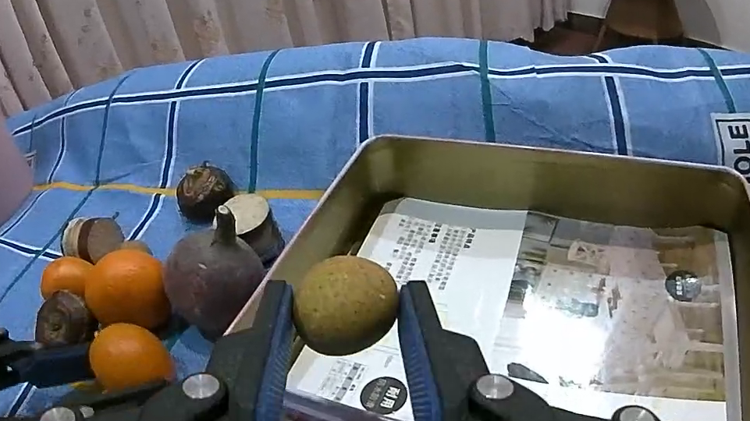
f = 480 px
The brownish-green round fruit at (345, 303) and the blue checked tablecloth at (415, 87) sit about 8.0 in from each other.
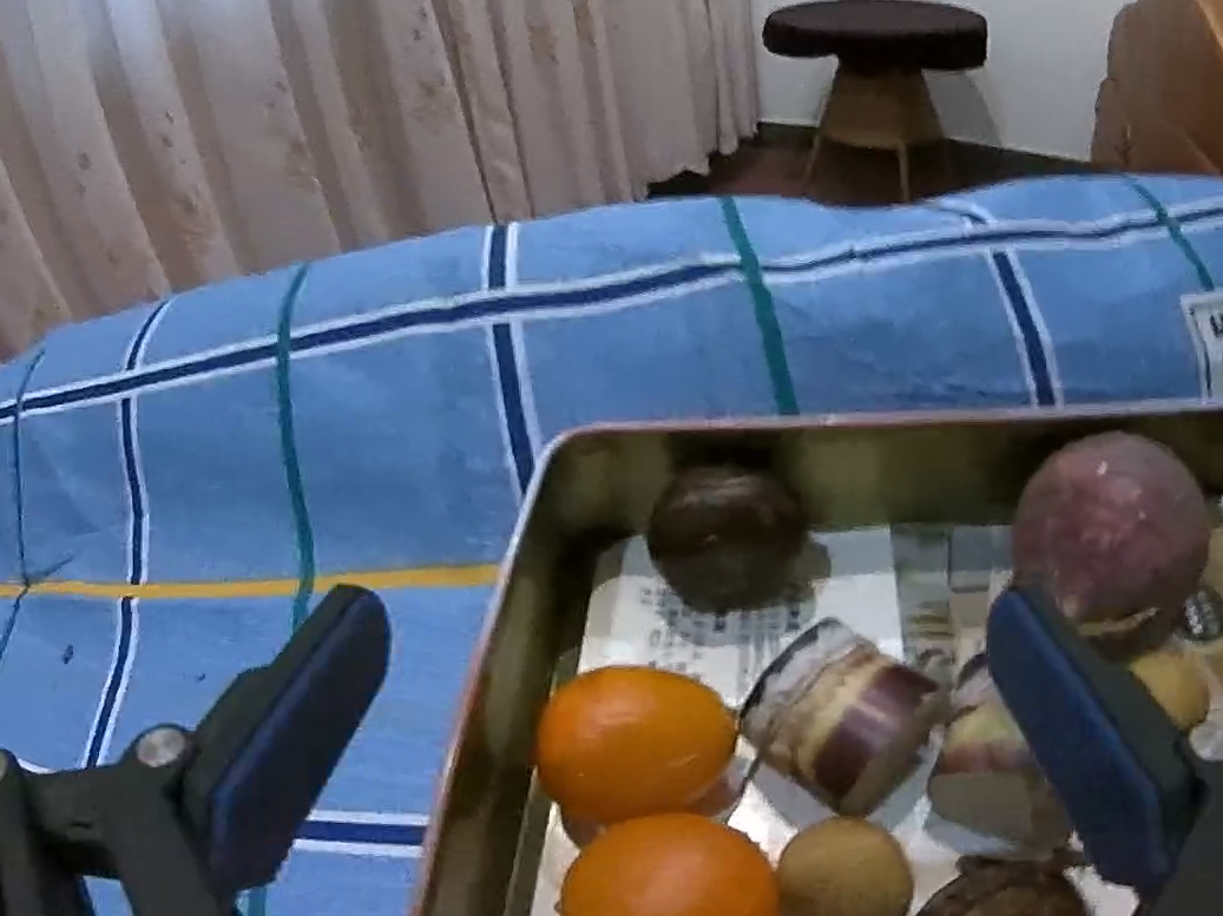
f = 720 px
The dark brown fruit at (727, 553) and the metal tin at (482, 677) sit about 2.6 in from each other.
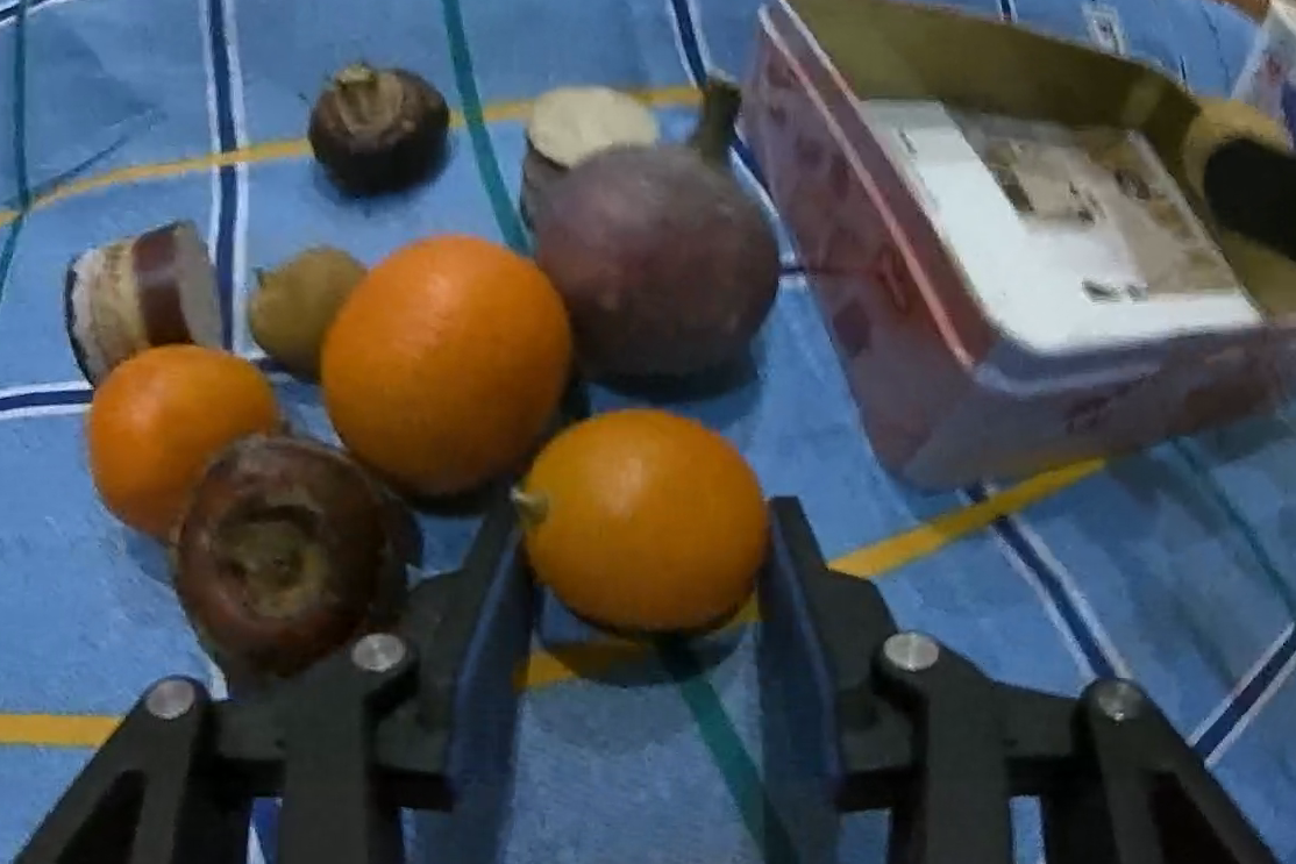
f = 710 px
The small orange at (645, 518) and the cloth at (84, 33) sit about 9.3 in from each other.
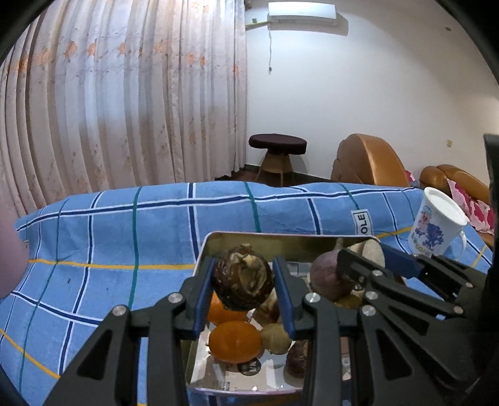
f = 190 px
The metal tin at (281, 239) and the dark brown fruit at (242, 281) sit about 4.3 in from each other.
